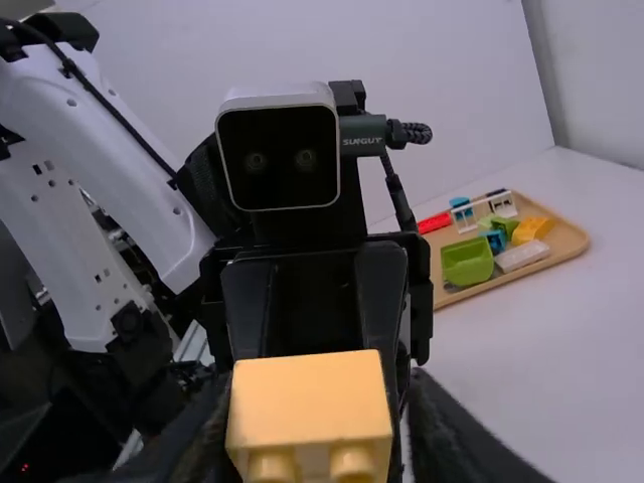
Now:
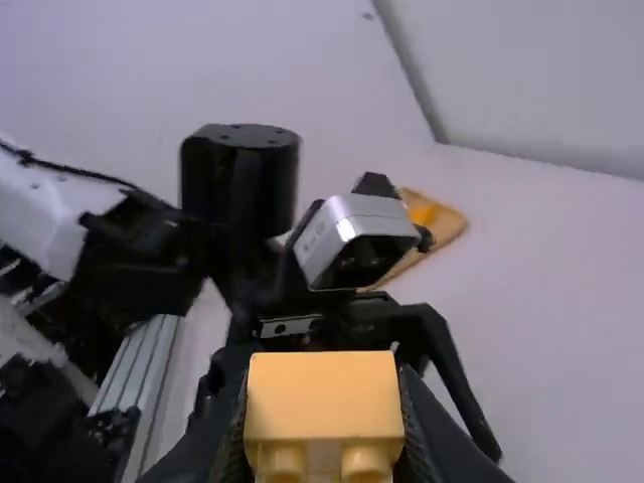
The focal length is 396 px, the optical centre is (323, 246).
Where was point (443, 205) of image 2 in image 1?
[562, 219]
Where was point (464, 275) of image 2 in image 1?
[581, 301]
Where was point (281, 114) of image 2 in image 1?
[393, 96]
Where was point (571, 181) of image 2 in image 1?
out of view
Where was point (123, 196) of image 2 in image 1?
moved
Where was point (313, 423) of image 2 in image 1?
moved
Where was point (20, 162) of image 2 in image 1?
moved
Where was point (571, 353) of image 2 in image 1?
out of view
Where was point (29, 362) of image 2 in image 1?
[140, 310]
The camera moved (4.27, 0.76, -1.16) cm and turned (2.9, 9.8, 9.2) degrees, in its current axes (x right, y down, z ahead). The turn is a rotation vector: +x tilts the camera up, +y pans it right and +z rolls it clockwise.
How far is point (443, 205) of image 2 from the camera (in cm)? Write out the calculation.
In image 1: (562, 219)
Lens distortion: small
Corrected for the turn = (562, 219) rotated by (-2.9, -9.8, -9.2) degrees = (472, 211)
Disparity in x = 472 − 443 = 29 px
Pixels from centre = 472 − 323 = 149 px
Depth = (focal length × move right − pixels from centre × move ahead) ÷ disparity = (396 × 4.27 − 149 × (-1.16)) ÷ 29 = (1690.92 − (-172.84)) ÷ 29 = 1863.76 ÷ 29 = 64.3 cm
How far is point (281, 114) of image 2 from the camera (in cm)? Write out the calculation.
In image 1: (393, 96)
Lens distortion: small
Corrected for the turn = (393, 96) rotated by (-2.9, -9.8, -9.2) degrees = (302, 116)
Disparity in x = 302 − 281 = 21 px
Pixels from centre = 302 − 323 = -21 px
Depth = (focal length × move right − pixels from centre × move ahead) ÷ disparity = (396 × 4.27 − (-21) × (-1.16)) ÷ 21 = (1690.92 − 24.36) ÷ 21 = 1666.56 ÷ 21 = 79.4 cm
